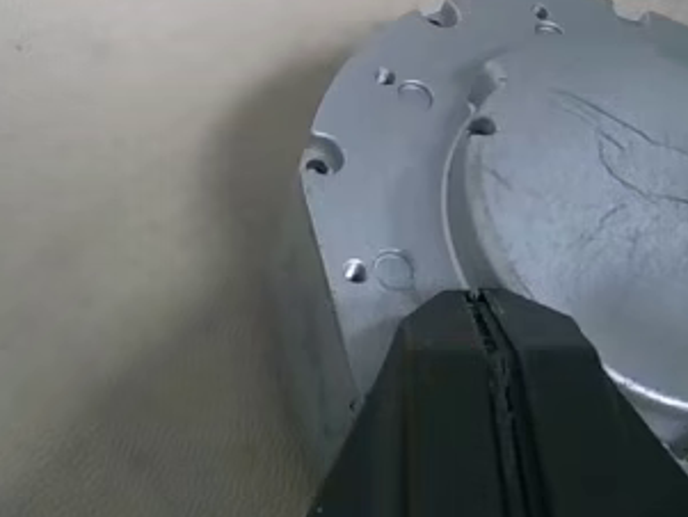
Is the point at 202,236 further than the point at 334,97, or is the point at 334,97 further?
the point at 202,236

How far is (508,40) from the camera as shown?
5.14 inches

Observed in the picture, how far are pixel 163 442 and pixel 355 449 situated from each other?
5.6 cm

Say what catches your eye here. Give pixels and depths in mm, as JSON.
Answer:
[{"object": "lid", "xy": [650, 241], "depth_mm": 114}]

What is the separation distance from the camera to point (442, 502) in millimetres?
61

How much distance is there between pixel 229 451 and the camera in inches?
4.78

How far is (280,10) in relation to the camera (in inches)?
6.58

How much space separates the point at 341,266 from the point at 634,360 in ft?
0.12

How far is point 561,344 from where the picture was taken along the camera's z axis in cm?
7.6

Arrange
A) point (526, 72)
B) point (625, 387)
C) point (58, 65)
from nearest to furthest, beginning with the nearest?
point (625, 387) → point (526, 72) → point (58, 65)

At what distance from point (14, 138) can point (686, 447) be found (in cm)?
10.3

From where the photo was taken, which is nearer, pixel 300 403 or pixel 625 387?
pixel 625 387

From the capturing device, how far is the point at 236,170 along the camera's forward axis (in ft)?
0.48

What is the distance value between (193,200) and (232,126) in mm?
17

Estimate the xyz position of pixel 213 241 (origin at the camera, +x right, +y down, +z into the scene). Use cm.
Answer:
(-1.9, -0.3, 13.7)

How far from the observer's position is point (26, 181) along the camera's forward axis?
0.439 feet

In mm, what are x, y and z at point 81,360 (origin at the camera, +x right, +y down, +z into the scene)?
(-35, 14, 122)

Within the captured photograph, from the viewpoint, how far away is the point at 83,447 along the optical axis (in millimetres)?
117
